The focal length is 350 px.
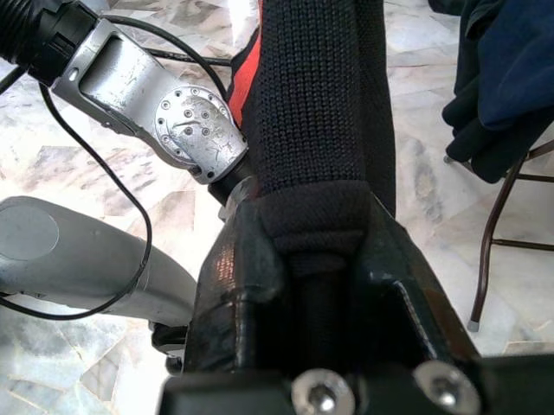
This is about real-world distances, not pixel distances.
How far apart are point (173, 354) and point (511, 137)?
0.621 meters

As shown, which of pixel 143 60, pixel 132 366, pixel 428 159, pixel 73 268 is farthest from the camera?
pixel 428 159

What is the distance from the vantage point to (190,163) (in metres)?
0.253

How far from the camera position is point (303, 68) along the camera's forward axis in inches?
2.55

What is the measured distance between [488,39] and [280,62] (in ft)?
1.620

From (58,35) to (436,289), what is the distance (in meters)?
0.252

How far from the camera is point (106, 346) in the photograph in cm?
85.6

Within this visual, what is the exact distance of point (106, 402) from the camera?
796 millimetres

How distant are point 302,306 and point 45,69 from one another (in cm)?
24.2

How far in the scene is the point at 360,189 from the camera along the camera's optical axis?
6.2 centimetres

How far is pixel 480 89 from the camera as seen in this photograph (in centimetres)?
43.1

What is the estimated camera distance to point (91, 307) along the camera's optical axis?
1.121 feet

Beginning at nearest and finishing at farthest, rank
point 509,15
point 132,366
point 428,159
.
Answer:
point 509,15 → point 132,366 → point 428,159

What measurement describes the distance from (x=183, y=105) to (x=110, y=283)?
0.196 metres

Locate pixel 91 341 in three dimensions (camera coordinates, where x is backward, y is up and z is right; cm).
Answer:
(-86.2, -35.4, -46.4)

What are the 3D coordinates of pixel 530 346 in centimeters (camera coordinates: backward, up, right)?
(-82.1, -34.8, 60.1)

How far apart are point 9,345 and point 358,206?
1.123m

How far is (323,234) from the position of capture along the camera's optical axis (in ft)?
0.199

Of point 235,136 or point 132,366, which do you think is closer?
point 235,136

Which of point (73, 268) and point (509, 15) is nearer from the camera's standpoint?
point (73, 268)

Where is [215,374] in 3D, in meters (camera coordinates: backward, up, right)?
(-0.059, -0.030, -0.011)

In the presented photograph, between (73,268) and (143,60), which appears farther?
(73,268)

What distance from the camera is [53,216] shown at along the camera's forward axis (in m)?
0.301
